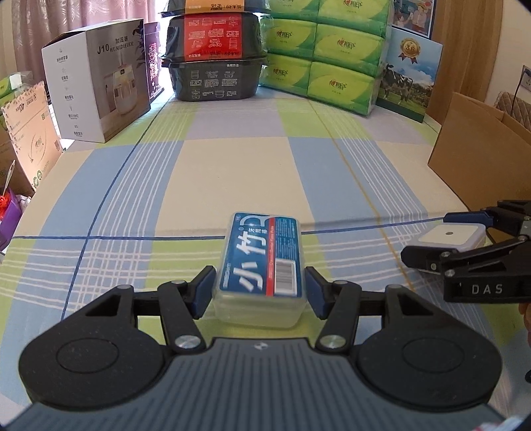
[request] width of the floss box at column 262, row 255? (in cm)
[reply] 4.7
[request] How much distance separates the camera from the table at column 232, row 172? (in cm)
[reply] 27.2
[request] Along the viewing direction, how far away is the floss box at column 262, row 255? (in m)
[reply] 0.144
